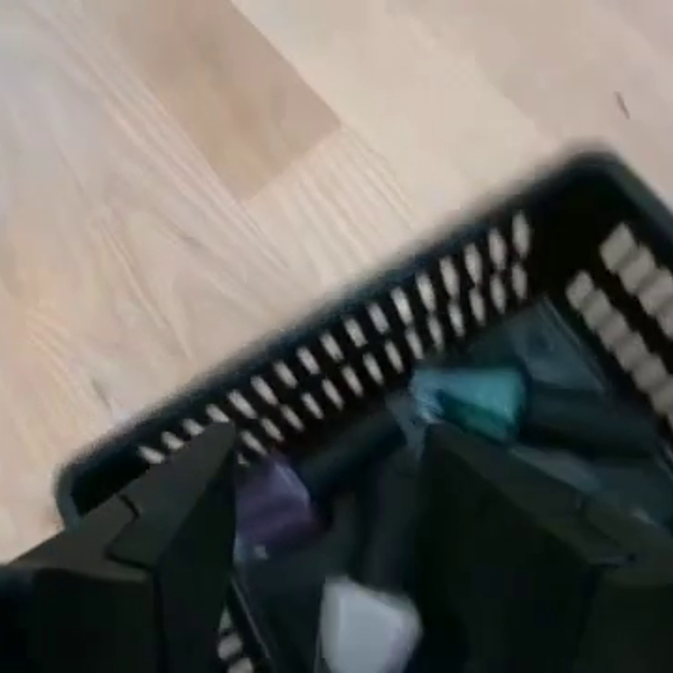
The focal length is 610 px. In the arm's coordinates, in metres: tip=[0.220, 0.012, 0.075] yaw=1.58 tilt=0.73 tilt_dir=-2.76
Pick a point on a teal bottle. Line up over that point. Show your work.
Teal bottle: at (472, 397)
Going straight down, the gripper lands at: (382, 476)
Gap right in the picture ≈ 0.027 m
Gap up in the picture ≈ 0.021 m
Picture right, in the arm's axes = (cos(yaw), sin(yaw)) = (cos(1.58), sin(1.58)) = (-0.009, 1.000)
Picture up, in the arm's axes = (-sin(yaw), cos(yaw)) = (-1.000, -0.009)
Move = gap right × picture right + gap up × picture up = 0.027 × (-0.009, 1.000) + 0.021 × (-1.000, -0.009) = (-0.021, 0.027) m
Goal = tip + move = (0.220, 0.012) + (-0.021, 0.027) = (0.199, 0.039) m
Distance to move = √((-0.021)² + 0.027²) = 0.034 m
Lined up to begin with (within 0.02 m)? 0.034 ≥ 0.02, so no
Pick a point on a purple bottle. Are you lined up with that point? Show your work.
Purple bottle: at (270, 505)
Going straight down, the gripper lands at: (382, 476)
Gap right in the picture ≈ -0.028 m
Gap up in the picture ≈ -0.009 m
Picture right, in the arm's axes = (cos(yaw), sin(yaw)) = (cos(1.58), sin(1.58)) = (-0.009, 1.000)
Picture up, in the arm's axes = (-sin(yaw), cos(yaw)) = (-1.000, -0.009)
Move = gap right × picture right + gap up × picture up = -0.028 × (-0.009, 1.000) + (-0.009) × (-1.000, -0.009) = (0.009, -0.028) m
Goal = tip + move = (0.220, 0.012) + (0.009, -0.028) = (0.229, -0.016) m
Distance to move = √(0.009² + (-0.028)²) = 0.029 m
Lined up (within 0.02 m)? 0.029 ≥ 0.02, so no
